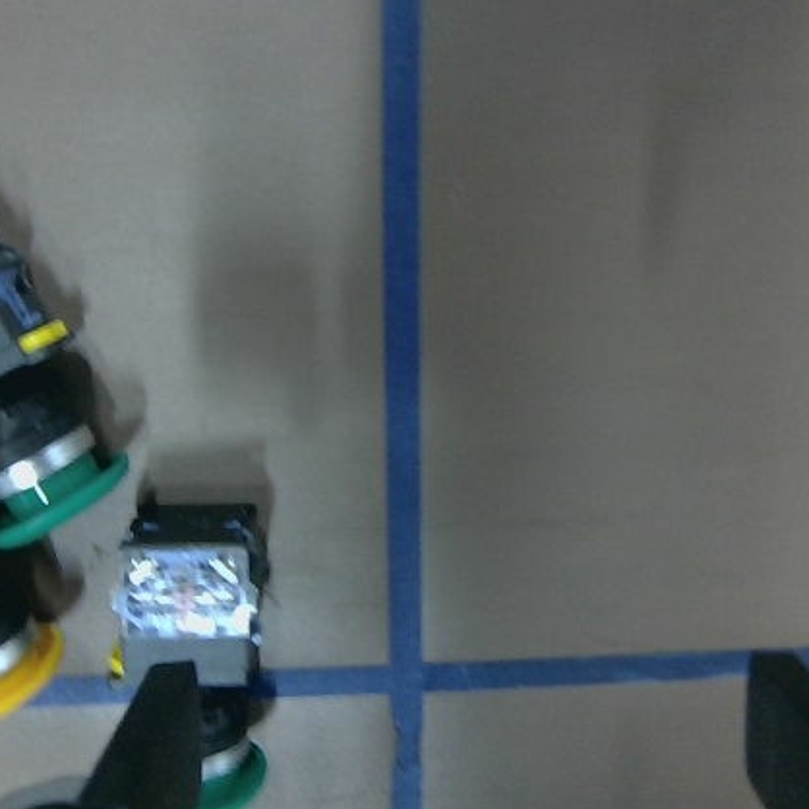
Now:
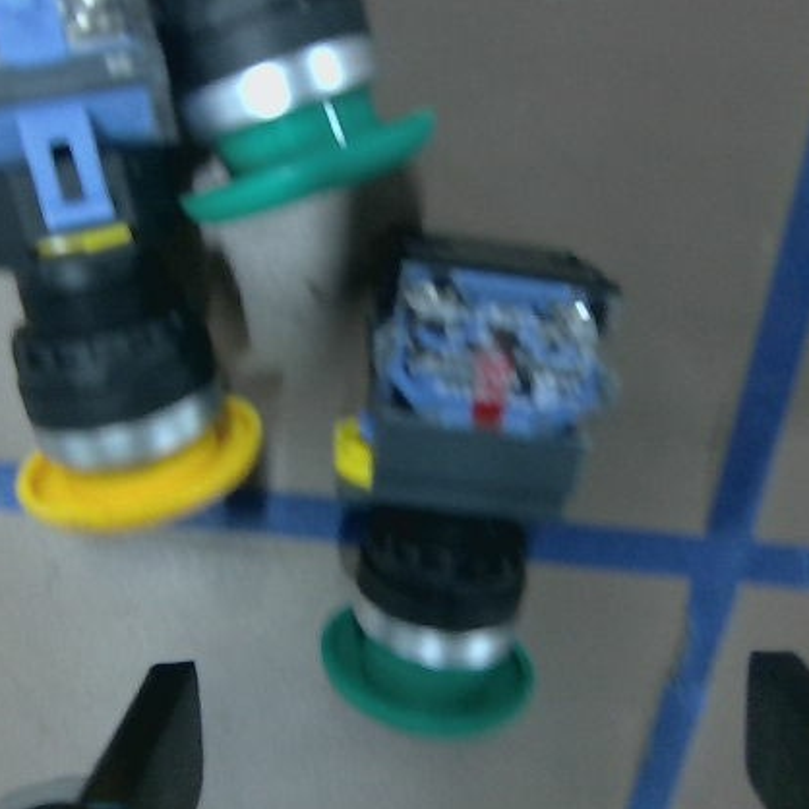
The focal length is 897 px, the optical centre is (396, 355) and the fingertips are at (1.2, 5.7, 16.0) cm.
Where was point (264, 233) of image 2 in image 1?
[61, 529]
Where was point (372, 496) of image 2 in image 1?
[128, 683]
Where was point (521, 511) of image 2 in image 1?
[221, 680]
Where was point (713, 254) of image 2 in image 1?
[343, 493]
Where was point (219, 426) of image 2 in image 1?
[40, 646]
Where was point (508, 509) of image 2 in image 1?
[212, 680]
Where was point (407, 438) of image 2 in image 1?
[141, 647]
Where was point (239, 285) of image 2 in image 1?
[55, 553]
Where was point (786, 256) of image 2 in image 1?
[392, 487]
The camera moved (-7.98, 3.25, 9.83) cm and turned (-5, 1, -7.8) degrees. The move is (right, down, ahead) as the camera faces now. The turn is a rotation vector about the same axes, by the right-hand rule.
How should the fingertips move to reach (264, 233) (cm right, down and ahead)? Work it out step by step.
In image 1: (61, 529)
Lens distortion: small
With the camera's turn undone = (61, 529) rotated by (5, -1, 7.8) degrees = (32, 402)
Shift in x = 32 - 264 = -232 px
Pixels from centre = 32 - 396 = -364 px
Depth = (focal length · move right - pixels from centre · move ahead) / shift = (897 · (-7.98) - (-364) · 9.83) / (-232) = (-7158.06 - (-3578.12)) / (-232) = -3579.94 / (-232) = 15.4 cm
Right of the camera = (x - centre x) · depth / focal length = (264 - 396) · 15.4 / 897 = -2.3 cm
Down from the camera = (y - centre y) · depth / focal length = (233 - 355) · 15.4 / 897 = -2.1 cm
Offset = (right, down, depth) - fingertips = (-2.3, -2.1, 15.4) - (1.2, 5.7, 16.0) = (-3.5, -7.8, -0.6) cm
Between the fingers? no
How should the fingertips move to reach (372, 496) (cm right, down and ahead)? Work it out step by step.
In image 1: (128, 683)
Lens distortion: small
With the camera's turn undone = (128, 683) rotated by (5, -1, 7.8) degrees = (82, 559)
Shift in x = 82 - 372 = -290 px
Pixels from centre = 82 - 396 = -314 px
Depth = (focal length · move right - pixels from centre · move ahead) / shift = (897 · (-7.98) - (-314) · 9.83) / (-290) = (-7158.06 - (-3086.62)) / (-290) = -4071.44 / (-290) = 14.0 cm
Right of the camera = (x - centre x) · depth / focal length = (372 - 396) · 14.0 / 897 = -0.4 cm
Down from the camera = (y - centre y) · depth / focal length = (496 - 355) · 14.0 / 897 = 2.2 cm
Offset = (right, down, depth) - fingertips = (-0.4, 2.2, 14.0) - (1.2, 5.7, 16.0) = (-1.6, -3.5, -2.0) cm
Between the fingers? no
